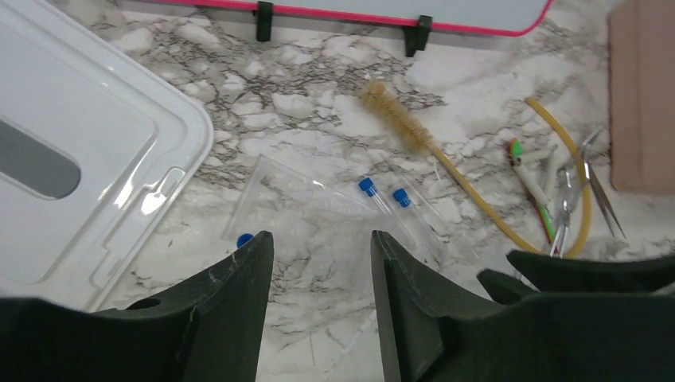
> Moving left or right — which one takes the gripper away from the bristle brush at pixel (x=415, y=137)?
Left
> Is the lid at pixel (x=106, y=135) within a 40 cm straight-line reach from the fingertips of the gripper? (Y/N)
Y
